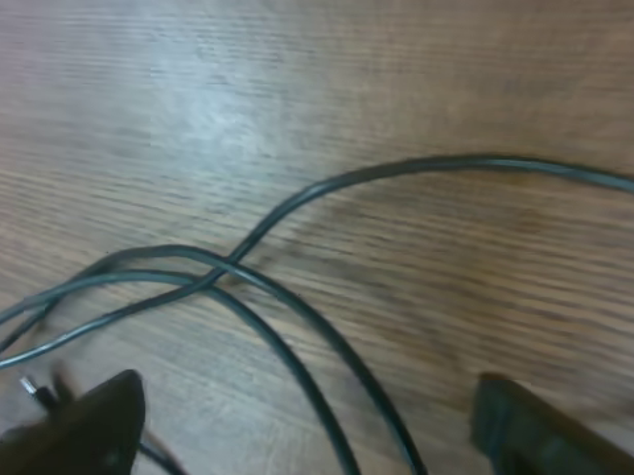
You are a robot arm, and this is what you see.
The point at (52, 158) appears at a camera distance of 0.165 m.
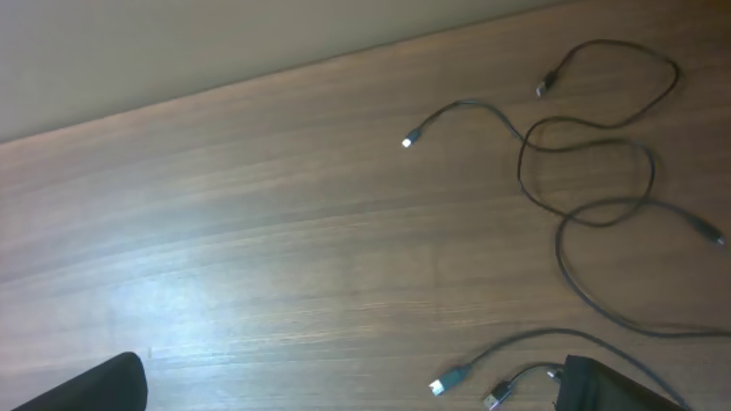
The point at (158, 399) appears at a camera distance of 0.536 m.
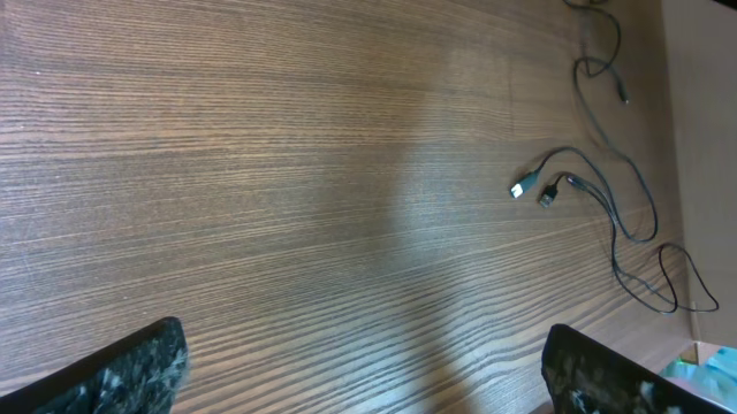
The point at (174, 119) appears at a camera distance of 0.252 m.
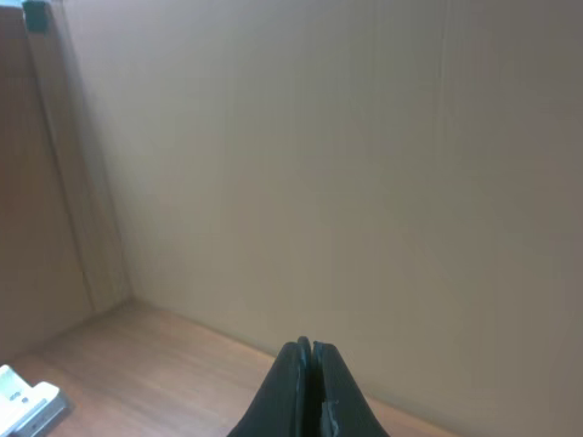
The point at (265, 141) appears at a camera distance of 0.699 m.
